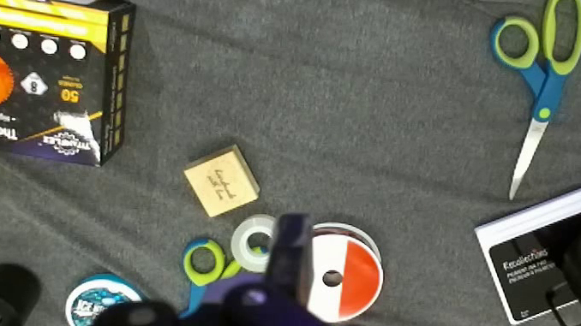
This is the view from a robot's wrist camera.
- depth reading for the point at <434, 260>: 625 mm.
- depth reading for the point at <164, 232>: 629 mm.
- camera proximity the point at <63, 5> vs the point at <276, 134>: The point at <63, 5>.
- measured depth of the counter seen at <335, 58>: 554 mm.
